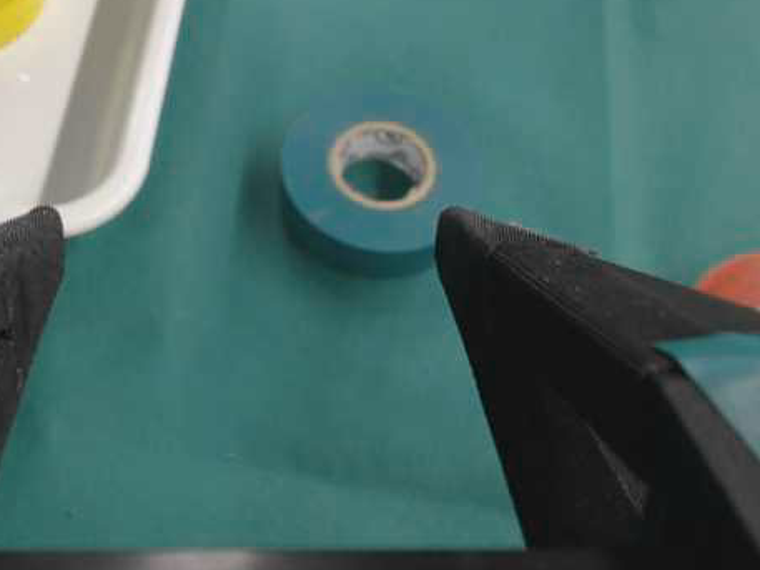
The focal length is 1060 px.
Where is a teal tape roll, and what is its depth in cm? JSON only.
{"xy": [368, 233], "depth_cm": 36.0}
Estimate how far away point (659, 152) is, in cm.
40.7
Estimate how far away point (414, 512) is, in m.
0.324
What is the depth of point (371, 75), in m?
0.423
